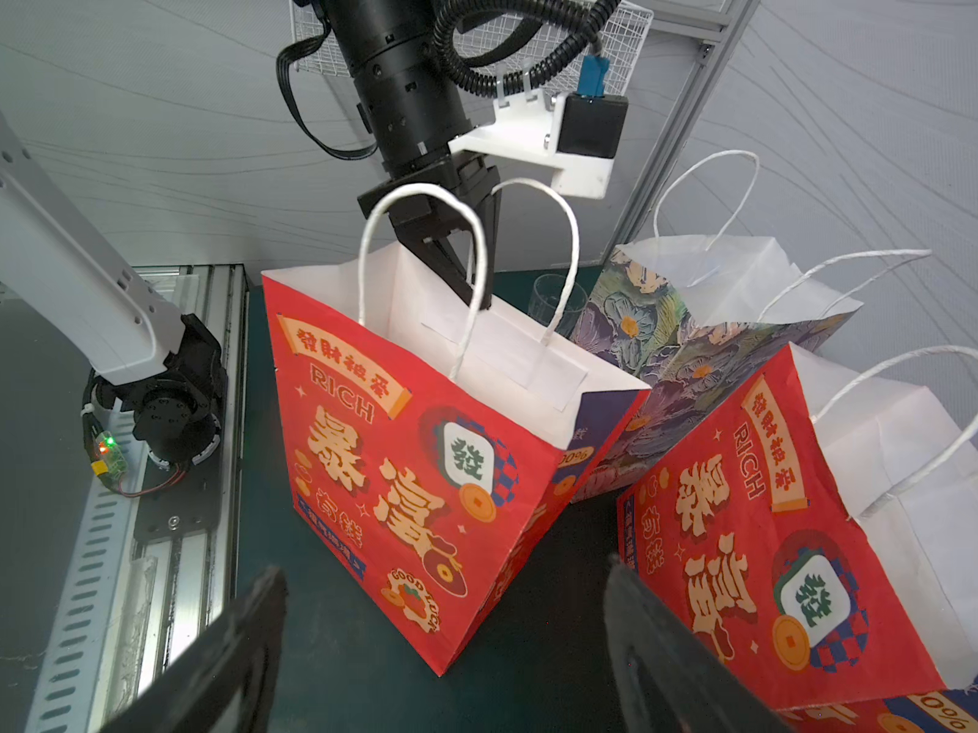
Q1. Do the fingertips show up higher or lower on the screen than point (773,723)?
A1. higher

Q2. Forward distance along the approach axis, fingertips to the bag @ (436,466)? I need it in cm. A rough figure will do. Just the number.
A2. 12

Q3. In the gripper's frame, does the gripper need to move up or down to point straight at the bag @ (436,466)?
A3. down

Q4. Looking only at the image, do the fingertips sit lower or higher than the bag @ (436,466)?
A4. lower

